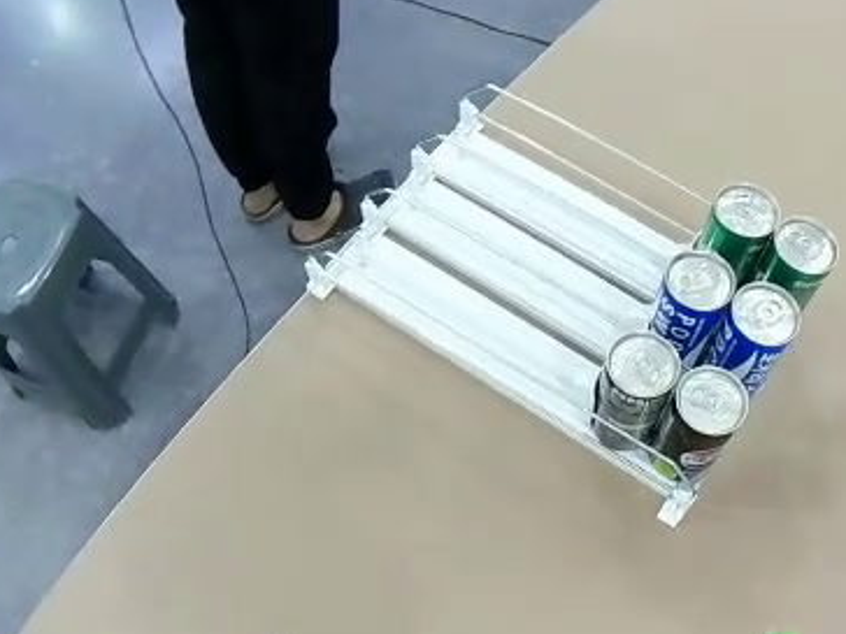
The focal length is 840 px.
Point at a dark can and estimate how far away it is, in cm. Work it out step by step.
Pixel: (635, 379)
Opposite edges: (600, 378), (665, 404)
Apparent size = √((665 - 600)² + (404 - 378)²) = 70 px
Real size ≈ 5.0 cm
Distance from the camera = focal length · real size / apparent size = 840 · 5.0 / 70 = 60.0 cm
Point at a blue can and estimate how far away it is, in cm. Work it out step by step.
Pixel: (698, 286)
Opposite edges: (662, 290), (720, 319)
Apparent size = √((720 - 662)² + (319 - 290)²) = 65 px
Real size ≈ 4.6 cm
Distance from the camera = focal length · real size / apparent size = 840 · 4.6 / 65 = 59.4 cm
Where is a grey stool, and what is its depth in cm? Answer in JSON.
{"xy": [22, 256], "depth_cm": 125.9}
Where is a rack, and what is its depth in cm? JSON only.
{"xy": [507, 268], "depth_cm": 73.7}
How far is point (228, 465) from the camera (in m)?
0.661
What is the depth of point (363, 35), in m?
2.054
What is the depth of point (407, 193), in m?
0.762
